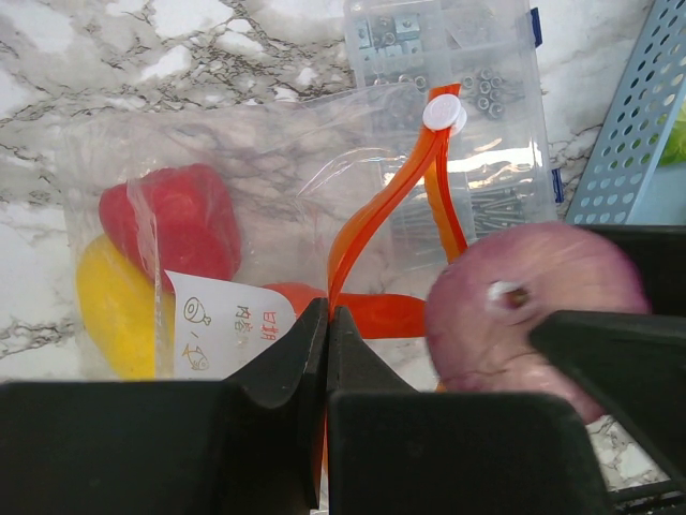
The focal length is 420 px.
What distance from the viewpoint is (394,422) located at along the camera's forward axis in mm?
31

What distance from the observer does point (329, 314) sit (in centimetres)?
13.2

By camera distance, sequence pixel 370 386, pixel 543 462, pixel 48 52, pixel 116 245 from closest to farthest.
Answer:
1. pixel 543 462
2. pixel 370 386
3. pixel 116 245
4. pixel 48 52

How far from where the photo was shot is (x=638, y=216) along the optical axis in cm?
37.3

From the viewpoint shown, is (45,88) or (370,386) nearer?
(370,386)

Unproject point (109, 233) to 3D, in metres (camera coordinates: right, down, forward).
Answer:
(-0.147, -0.018, 0.260)

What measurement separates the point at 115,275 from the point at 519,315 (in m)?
0.246

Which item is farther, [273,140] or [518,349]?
[273,140]

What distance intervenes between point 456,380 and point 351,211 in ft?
0.694

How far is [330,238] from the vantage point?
341mm

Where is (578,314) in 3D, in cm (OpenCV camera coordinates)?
(6.8, 1.5, 12.2)

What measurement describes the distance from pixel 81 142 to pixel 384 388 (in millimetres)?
329

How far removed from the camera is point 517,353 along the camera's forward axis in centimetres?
13.6

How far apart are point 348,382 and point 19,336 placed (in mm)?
345

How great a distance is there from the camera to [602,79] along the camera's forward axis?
36.0 cm

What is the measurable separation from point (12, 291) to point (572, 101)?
1.563 ft

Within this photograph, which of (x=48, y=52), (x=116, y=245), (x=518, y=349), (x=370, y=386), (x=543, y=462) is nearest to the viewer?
(x=543, y=462)

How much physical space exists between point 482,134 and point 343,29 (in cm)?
14.0

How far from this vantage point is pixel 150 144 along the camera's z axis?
316 millimetres

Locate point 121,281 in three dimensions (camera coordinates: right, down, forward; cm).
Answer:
(-14.5, 1.2, 27.1)

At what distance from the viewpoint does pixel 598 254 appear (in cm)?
13.9

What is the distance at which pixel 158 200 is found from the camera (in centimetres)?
25.0
